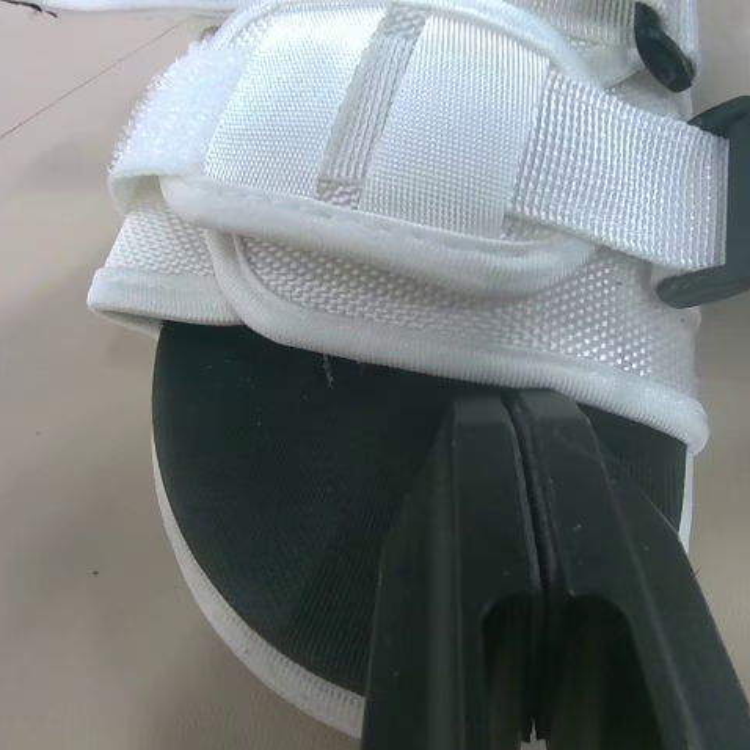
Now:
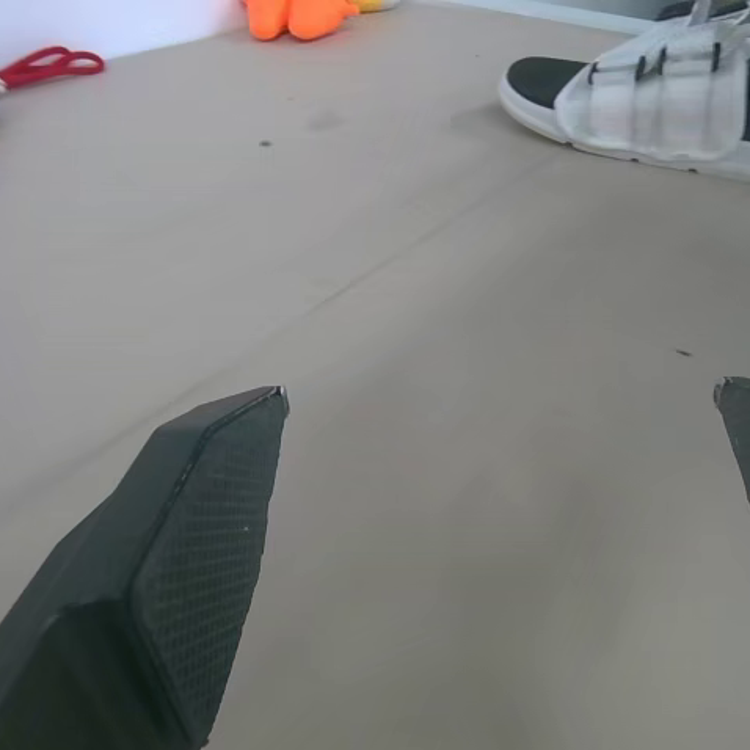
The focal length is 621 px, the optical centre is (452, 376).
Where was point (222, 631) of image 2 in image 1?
on the gripper
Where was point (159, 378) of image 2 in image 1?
out of view
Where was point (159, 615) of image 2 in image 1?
on the gripper
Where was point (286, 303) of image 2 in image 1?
out of view
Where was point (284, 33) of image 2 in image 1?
out of view
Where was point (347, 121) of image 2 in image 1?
out of view
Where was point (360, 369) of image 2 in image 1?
out of view
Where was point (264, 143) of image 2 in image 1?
out of view
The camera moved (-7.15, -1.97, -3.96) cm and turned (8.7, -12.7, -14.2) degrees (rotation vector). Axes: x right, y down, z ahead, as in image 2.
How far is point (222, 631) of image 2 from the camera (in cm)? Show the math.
In image 1: it moves with the camera, so can't triangulate
Depth by eye: about 7.3 cm
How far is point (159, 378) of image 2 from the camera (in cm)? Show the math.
In image 1: out of view, so can't triangulate
Depth by eye: about 20.8 cm
